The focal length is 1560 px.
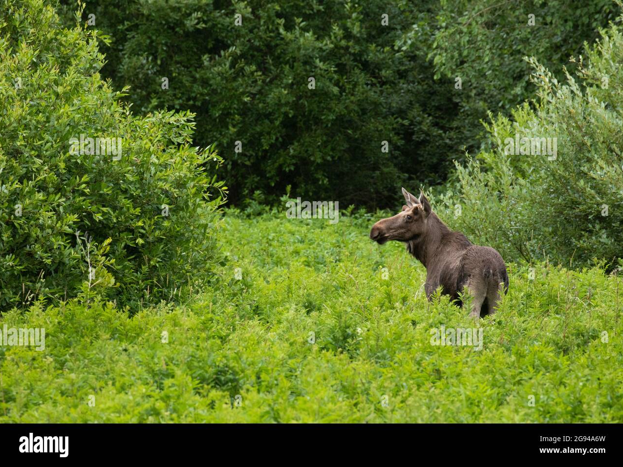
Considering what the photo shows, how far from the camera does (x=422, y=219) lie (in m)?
19.8

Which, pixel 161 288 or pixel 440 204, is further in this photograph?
pixel 440 204

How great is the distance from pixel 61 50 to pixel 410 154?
34.1 meters

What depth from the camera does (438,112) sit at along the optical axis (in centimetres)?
5450

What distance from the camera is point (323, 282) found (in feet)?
69.8

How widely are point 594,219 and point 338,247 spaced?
7.48 m

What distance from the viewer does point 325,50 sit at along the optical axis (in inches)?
1783

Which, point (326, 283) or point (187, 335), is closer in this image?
point (187, 335)

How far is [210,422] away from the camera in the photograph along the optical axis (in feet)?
37.3

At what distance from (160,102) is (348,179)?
29.0 ft

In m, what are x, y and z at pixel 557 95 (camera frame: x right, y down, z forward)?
(4.22, -2.36, 26.65)

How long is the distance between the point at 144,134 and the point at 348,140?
28730 mm

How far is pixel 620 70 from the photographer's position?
27326 millimetres

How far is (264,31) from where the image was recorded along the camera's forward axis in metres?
44.9

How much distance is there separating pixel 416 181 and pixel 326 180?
6737mm

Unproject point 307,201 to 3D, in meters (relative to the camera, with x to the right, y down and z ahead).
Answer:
(-0.13, -0.94, 46.47)

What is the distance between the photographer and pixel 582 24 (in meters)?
39.3

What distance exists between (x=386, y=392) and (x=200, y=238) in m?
8.76

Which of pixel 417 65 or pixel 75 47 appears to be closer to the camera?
pixel 75 47

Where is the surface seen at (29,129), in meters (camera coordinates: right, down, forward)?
(-3.33, -1.23, 18.39)

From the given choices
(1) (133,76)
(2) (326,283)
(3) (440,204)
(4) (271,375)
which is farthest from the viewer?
(1) (133,76)

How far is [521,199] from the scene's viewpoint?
27420mm

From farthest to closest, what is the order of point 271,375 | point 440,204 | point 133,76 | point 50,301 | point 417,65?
point 417,65, point 133,76, point 440,204, point 50,301, point 271,375
